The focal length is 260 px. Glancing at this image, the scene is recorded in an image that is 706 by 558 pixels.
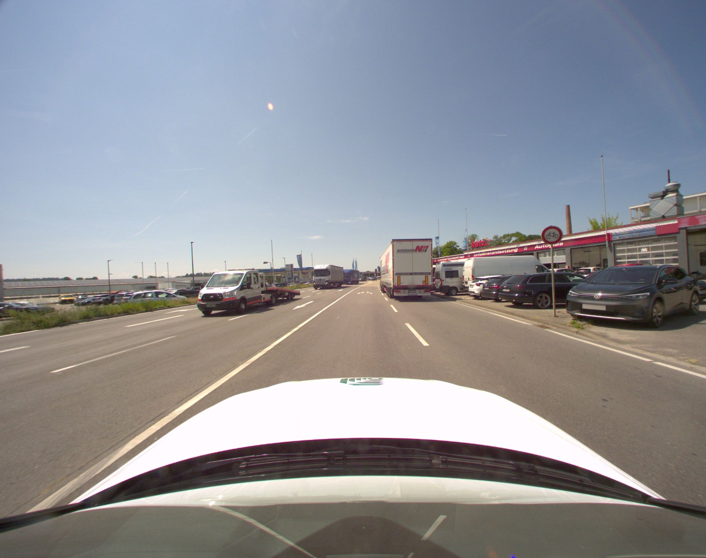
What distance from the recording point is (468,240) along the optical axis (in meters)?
43.6

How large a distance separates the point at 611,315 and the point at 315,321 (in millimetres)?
8827

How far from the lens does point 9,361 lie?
5803 millimetres

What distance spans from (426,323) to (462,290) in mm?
13282

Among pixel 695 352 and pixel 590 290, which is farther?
pixel 590 290

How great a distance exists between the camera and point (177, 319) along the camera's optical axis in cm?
1190

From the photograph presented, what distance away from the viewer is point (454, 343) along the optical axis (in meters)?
6.15

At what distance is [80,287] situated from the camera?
7142cm

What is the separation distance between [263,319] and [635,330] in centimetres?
1143

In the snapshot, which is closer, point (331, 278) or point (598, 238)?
point (598, 238)

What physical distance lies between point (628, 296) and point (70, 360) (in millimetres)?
13398

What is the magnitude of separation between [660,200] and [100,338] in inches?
1989

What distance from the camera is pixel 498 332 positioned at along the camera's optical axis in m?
7.13

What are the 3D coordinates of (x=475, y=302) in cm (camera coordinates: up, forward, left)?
(-129, 1393, -619)

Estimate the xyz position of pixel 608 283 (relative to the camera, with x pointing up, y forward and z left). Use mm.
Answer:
(-167, 7878, -7486)

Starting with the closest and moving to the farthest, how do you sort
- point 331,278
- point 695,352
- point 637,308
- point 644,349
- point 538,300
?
point 695,352 < point 644,349 < point 637,308 < point 538,300 < point 331,278

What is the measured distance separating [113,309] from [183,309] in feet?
11.2

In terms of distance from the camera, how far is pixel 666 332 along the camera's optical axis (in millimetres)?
6307

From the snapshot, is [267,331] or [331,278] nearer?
[267,331]

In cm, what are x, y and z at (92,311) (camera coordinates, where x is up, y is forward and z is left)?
(-159, 1269, 1277)

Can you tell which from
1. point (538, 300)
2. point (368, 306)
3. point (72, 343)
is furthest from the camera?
point (368, 306)

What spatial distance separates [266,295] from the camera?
16.0 meters

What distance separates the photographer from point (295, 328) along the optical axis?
8.11 meters
